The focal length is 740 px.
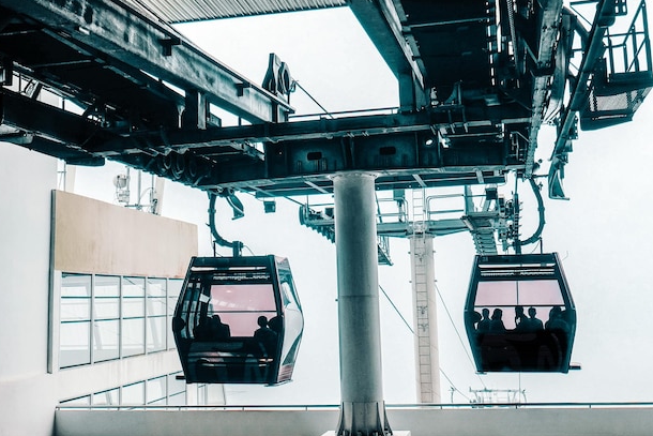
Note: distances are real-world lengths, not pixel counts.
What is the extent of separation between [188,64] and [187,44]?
0.24 m

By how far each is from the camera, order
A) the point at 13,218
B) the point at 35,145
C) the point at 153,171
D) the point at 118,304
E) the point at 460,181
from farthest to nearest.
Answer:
the point at 118,304, the point at 13,218, the point at 460,181, the point at 153,171, the point at 35,145

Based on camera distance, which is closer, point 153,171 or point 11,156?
point 153,171

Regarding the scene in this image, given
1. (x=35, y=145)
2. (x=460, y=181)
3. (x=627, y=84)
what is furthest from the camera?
(x=460, y=181)

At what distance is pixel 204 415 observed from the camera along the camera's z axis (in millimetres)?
13595

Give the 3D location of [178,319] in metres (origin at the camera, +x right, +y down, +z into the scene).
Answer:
(-1.81, 1.24, 9.01)

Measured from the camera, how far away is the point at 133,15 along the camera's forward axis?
18.2 ft

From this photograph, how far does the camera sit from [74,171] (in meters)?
19.3

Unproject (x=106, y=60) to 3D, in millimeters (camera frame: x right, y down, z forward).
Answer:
(-1785, -1277, 5973)

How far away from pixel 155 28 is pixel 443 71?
142 inches

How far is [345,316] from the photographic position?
34.7 feet

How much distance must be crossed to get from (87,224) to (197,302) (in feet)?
30.7

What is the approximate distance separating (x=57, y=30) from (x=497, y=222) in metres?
15.1

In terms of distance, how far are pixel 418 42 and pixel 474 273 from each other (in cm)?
338

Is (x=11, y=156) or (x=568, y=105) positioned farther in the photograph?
(x=11, y=156)

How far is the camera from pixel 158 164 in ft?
29.0

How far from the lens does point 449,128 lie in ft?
25.6

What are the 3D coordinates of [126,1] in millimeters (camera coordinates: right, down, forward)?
(-1502, -1627, 5539)

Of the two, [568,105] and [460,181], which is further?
[460,181]

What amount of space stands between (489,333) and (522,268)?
94 centimetres

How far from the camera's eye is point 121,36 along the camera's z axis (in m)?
5.43

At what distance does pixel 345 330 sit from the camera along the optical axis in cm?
1059

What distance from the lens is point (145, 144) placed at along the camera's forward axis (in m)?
7.81
